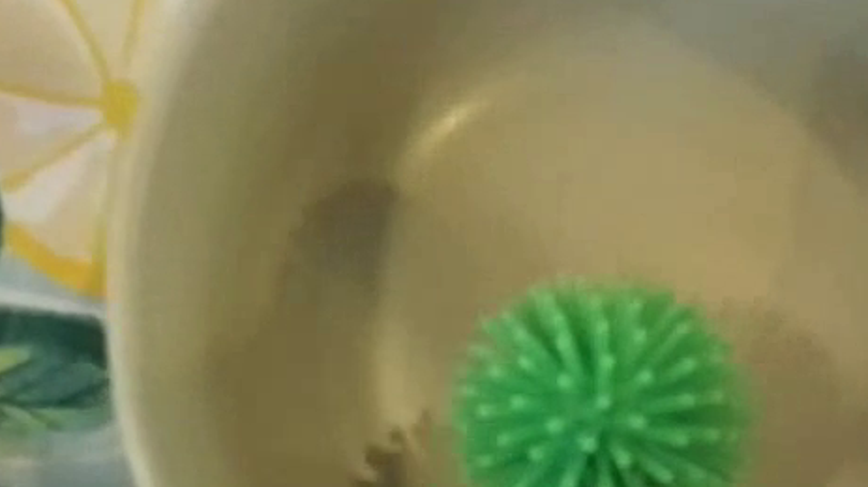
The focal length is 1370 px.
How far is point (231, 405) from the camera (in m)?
0.186
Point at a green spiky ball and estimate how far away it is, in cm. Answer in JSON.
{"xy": [597, 407], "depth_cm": 17.3}
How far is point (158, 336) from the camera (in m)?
0.172
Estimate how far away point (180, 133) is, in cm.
17.3
